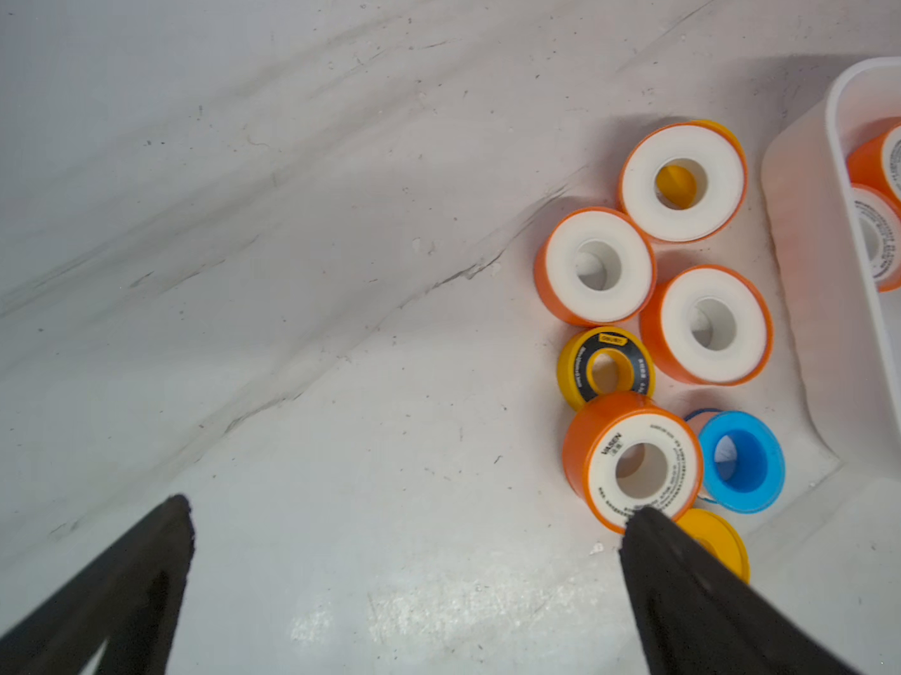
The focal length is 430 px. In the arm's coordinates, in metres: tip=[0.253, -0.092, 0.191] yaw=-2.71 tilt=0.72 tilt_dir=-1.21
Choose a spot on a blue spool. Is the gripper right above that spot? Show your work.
Blue spool: at (741, 460)
Going straight down, the gripper lands at: (406, 451)
Error right in the picture ≈ 0.211 m
Error up in the picture ≈ -0.006 m
Picture right, in the arm's axes = (cos(yaw), sin(yaw)) = (cos(-2.71), sin(-2.71)) = (-0.908, -0.418)
Picture up, in the arm's axes = (-sin(yaw), cos(yaw)) = (0.418, -0.908)
Move = error right × picture right + error up × picture up = 0.211 × (-0.908, -0.418) + (-0.006) × (0.418, -0.908) = (-0.194, -0.083) m
Target = tip + move = (0.253, -0.092) + (-0.194, -0.083) = (0.059, -0.175) m
Length of the move = √((-0.194)² + (-0.083)²) = 0.211 m
Lined up (within 0.02 m)? 0.211 ≥ 0.02, so no
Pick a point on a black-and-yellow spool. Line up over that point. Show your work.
Black-and-yellow spool: at (606, 368)
Going straight down, the gripper lands at: (406, 451)
Error right in the picture ≈ 0.127 m
Error up in the picture ≈ 0.047 m
Picture right, in the arm's axes = (cos(yaw), sin(yaw)) = (cos(-2.71), sin(-2.71)) = (-0.908, -0.418)
Picture up, in the arm's axes = (-sin(yaw), cos(yaw)) = (0.418, -0.908)
Move = error right × picture right + error up × picture up = 0.127 × (-0.908, -0.418) + 0.047 × (0.418, -0.908) = (-0.096, -0.096) m
Target = tip + move = (0.253, -0.092) + (-0.096, -0.096) = (0.157, -0.188) m
Length of the move = √((-0.096)² + (-0.096)²) = 0.136 m
Lined up before moving (within 0.02 m)? 0.136 ≥ 0.02, so no
